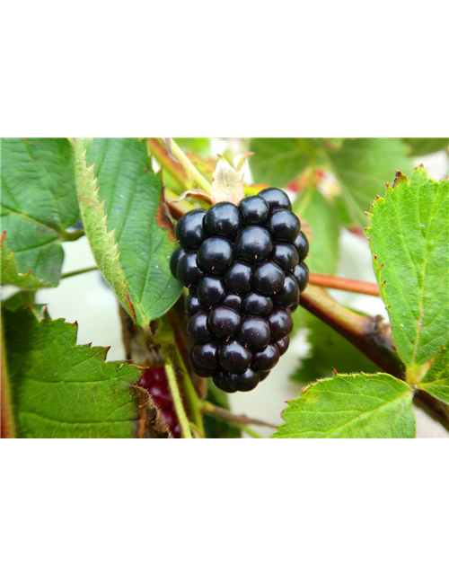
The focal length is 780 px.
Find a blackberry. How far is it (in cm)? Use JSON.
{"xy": [240, 285], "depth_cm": 11.4}
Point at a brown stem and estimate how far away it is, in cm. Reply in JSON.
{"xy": [356, 329], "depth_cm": 13.6}
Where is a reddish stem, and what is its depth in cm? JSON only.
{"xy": [344, 284], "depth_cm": 14.4}
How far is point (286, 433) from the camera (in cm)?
11.7
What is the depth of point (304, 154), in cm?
19.0
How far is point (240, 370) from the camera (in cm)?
11.4
